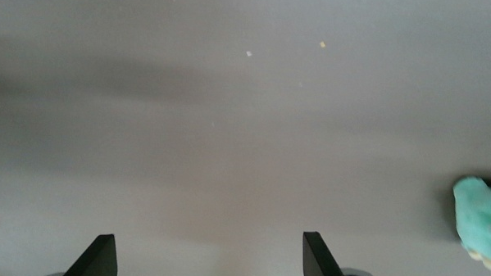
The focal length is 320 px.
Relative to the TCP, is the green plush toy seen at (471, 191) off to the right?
yes

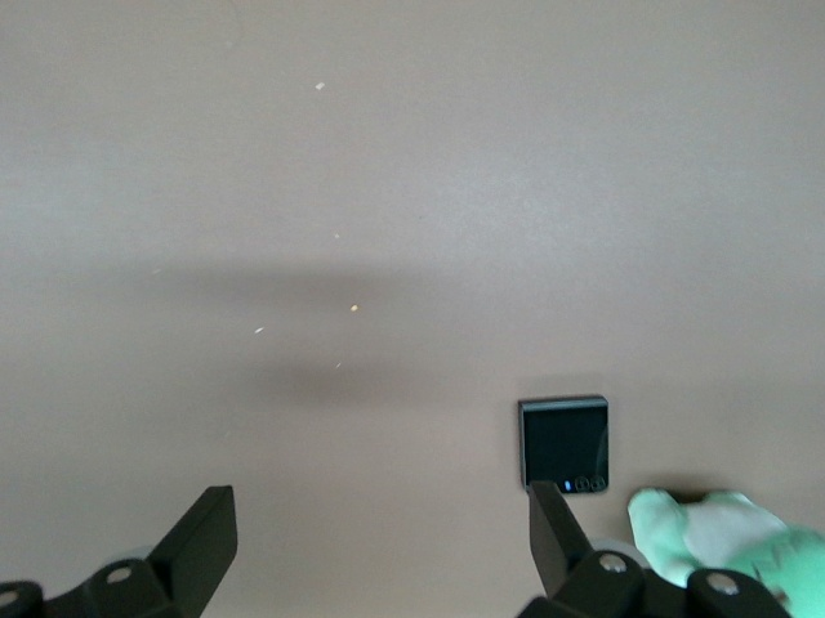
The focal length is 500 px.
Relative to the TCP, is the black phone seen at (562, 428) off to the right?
yes

